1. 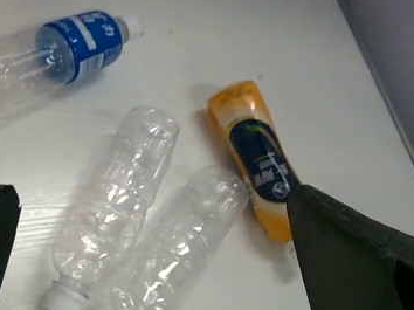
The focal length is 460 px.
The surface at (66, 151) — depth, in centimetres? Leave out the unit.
45

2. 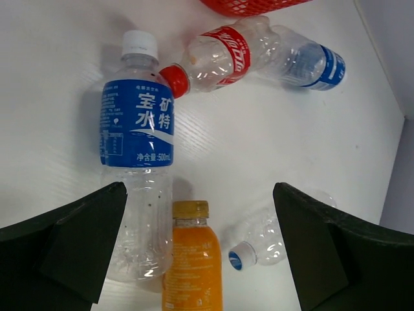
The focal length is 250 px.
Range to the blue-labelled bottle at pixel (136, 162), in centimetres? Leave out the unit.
20

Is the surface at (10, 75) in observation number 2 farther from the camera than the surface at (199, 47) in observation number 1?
no

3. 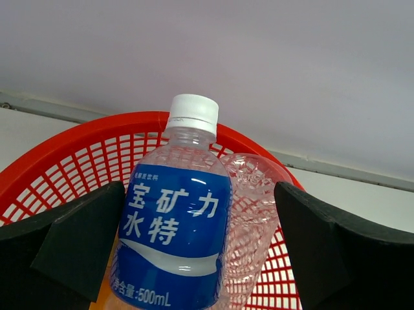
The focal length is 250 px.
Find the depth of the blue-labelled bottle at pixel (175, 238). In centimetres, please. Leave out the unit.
12

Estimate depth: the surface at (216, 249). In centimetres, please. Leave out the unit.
13

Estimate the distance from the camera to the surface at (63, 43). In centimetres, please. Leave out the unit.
34

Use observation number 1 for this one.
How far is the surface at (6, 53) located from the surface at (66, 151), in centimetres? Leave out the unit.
11

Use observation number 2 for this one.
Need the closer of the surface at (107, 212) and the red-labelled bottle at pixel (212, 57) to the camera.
surface at (107, 212)

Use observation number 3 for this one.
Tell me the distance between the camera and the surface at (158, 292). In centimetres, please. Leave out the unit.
11

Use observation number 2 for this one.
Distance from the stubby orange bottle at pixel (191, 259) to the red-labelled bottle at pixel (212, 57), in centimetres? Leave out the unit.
20

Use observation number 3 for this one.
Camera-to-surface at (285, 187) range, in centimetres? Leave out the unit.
13

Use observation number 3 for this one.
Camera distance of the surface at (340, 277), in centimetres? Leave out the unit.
8

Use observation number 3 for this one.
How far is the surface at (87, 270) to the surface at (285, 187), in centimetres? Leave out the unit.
10

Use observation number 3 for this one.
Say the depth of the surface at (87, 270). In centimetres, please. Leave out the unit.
11

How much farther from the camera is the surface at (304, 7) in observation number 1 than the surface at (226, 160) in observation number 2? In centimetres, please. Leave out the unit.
47

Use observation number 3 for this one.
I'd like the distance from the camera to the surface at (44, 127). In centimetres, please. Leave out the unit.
41

